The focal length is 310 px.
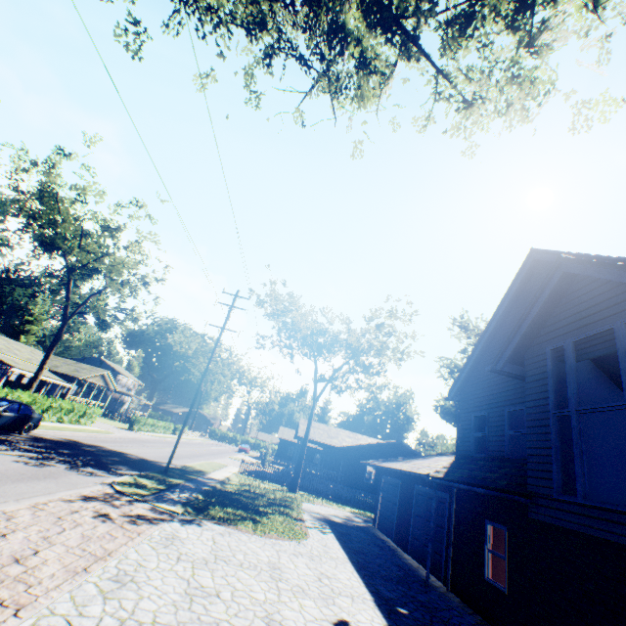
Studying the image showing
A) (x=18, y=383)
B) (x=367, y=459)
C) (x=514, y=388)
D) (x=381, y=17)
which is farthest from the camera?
(x=18, y=383)

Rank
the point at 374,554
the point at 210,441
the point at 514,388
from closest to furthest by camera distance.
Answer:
the point at 514,388 < the point at 374,554 < the point at 210,441

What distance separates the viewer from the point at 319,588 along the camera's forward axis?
818 cm

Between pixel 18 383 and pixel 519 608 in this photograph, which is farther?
pixel 18 383

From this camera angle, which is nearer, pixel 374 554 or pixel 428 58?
pixel 428 58

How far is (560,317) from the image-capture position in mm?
7941

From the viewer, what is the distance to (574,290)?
7.74 meters

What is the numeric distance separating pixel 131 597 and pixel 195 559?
98.4 inches

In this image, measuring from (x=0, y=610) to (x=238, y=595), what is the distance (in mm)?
4044

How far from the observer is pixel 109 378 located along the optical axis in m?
49.3

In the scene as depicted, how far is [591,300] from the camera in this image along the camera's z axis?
23.6 ft

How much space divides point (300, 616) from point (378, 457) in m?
28.7

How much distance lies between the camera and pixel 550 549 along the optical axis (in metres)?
7.77

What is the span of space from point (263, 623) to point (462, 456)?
9482 millimetres

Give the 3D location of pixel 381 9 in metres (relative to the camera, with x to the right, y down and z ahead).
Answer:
(1.65, -7.27, 7.49)

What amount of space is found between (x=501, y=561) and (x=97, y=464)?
18.1m

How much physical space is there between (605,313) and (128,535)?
12541 millimetres

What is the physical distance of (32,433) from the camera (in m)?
18.8

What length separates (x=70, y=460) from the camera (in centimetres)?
1470

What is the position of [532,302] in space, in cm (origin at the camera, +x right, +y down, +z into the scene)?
(577, -27, 822)

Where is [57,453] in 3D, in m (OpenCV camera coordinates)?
(-12.53, 6.88, 15.34)

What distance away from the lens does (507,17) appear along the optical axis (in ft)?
21.7

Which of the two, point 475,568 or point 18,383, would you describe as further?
point 18,383
